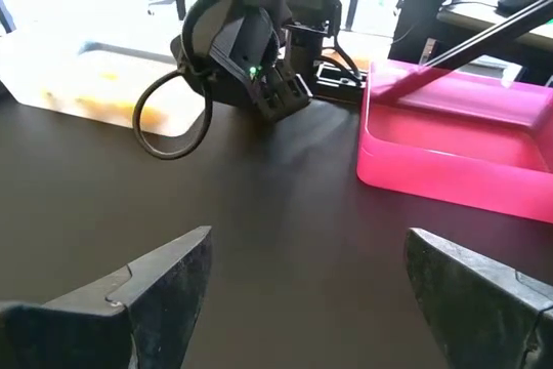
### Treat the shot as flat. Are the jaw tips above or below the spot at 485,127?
Below.

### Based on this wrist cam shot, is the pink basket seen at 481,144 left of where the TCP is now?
No.

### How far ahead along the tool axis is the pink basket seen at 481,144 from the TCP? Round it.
0.34 metres.

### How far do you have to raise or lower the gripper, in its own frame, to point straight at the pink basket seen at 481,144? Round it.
Down by 0.04 metres.

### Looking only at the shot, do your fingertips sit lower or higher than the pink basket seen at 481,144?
Lower.

